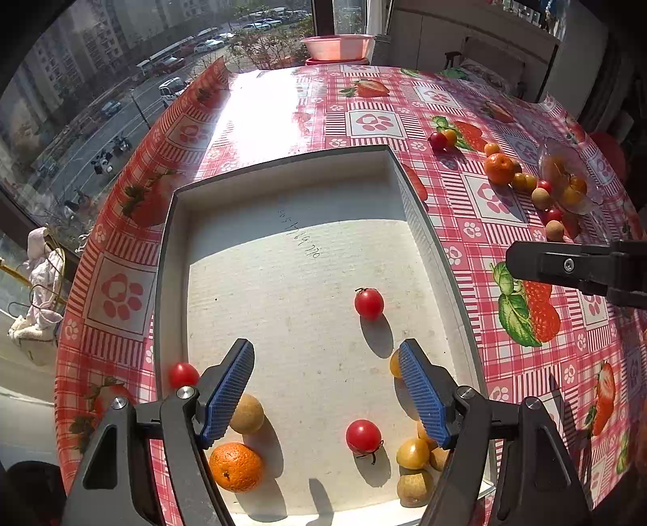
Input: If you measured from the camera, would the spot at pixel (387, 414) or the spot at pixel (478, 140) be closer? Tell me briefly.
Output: The spot at pixel (387, 414), it seems.
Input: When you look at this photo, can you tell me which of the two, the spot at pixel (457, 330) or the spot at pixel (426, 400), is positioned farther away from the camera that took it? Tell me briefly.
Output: The spot at pixel (457, 330), by depth.
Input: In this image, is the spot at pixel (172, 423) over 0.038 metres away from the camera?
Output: yep
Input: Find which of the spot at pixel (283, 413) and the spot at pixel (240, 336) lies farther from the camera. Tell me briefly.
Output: The spot at pixel (240, 336).
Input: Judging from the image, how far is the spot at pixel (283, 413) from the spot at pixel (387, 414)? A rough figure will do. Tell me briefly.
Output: About 0.07 metres apart.
